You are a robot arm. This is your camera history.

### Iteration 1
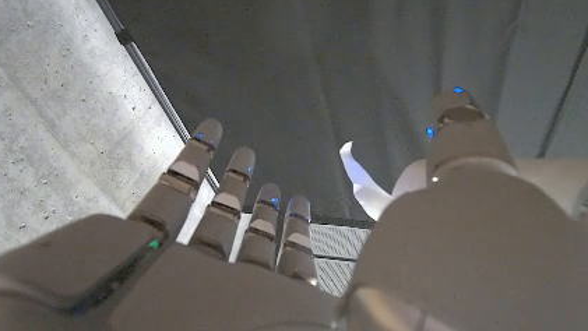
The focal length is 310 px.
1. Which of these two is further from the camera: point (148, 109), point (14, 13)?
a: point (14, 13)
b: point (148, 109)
b
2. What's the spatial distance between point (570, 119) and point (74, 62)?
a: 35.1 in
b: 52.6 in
a
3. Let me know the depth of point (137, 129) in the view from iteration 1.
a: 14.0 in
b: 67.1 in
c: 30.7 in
c

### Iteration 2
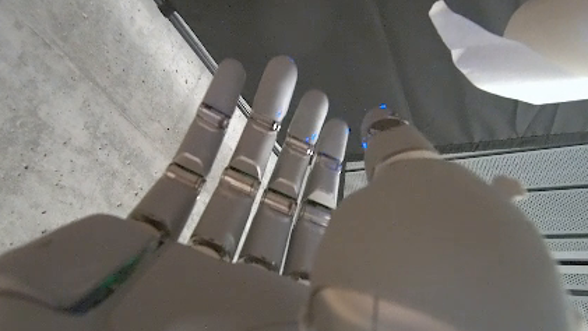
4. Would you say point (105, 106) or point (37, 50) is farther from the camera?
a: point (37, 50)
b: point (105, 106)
b

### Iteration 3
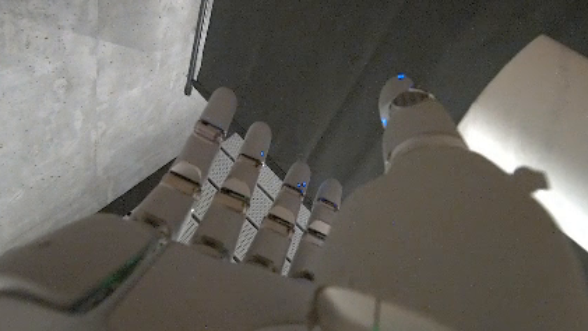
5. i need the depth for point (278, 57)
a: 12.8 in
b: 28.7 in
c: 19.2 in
b
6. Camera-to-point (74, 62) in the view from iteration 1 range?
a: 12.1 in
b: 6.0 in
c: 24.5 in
c
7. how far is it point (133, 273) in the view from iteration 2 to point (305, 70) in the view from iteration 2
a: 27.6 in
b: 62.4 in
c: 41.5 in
a
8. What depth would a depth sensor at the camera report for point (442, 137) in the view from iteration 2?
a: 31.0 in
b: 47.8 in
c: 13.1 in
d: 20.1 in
a
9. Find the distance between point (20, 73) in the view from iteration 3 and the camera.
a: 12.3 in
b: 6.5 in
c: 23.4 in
c
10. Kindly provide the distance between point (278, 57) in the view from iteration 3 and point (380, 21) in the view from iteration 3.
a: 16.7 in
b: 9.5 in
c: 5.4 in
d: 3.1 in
b
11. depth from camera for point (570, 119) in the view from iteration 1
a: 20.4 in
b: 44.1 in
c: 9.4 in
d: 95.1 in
a
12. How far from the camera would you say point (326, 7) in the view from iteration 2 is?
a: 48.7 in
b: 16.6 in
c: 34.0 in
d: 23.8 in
d
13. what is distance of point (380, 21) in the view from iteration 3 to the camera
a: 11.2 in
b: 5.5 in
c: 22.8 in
c
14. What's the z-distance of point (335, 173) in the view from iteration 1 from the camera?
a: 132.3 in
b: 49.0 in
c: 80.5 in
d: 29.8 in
d
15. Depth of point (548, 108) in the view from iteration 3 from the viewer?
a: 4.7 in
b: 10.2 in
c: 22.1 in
a
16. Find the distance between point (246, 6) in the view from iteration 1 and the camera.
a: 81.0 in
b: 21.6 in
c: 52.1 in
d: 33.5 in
b
